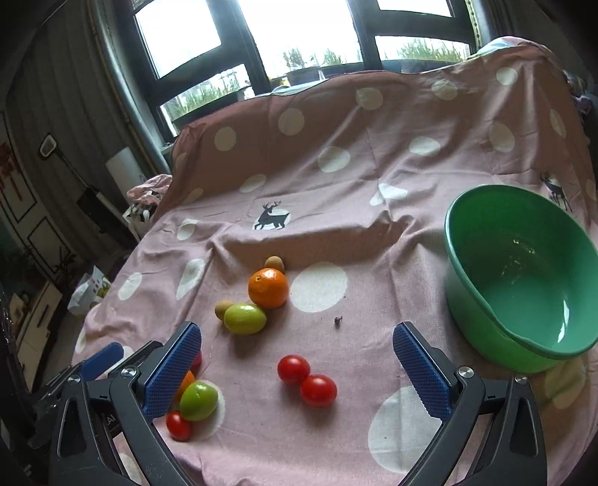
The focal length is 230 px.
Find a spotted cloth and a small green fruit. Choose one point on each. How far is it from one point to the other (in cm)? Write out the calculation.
Spotted cloth: at (360, 162), depth ≈ 41.0 cm
Small green fruit: at (242, 317), depth ≈ 22.3 cm
Difference across the image ≈ 30.1 cm
Depth difference = 41.0 − 22.3 = 18.7 cm
Distance = √(difference across the image² + depth difference²) = √(30.1² + 18.7²) = 35.4 cm
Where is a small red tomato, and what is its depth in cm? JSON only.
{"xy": [293, 370], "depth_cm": 17.6}
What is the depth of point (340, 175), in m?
0.411
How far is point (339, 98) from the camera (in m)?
0.443
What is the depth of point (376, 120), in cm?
42.3
